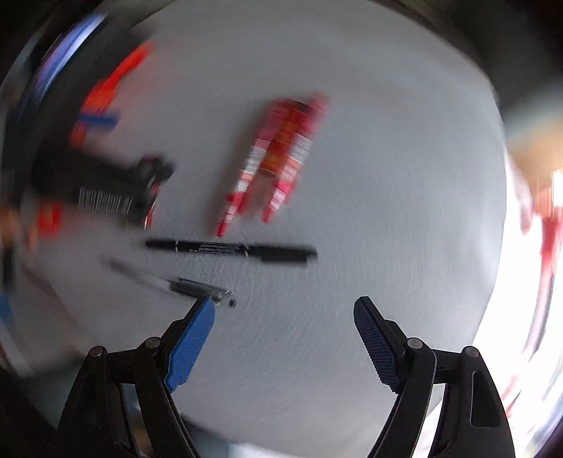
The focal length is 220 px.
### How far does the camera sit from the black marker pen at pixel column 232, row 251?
161 mm

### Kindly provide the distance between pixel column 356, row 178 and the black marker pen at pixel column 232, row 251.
117 mm

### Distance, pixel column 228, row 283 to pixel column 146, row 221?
90 mm

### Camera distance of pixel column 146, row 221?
160 mm

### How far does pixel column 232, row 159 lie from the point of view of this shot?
167 mm

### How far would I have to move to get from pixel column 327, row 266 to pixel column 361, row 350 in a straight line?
80 mm

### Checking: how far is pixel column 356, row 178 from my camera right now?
171 mm

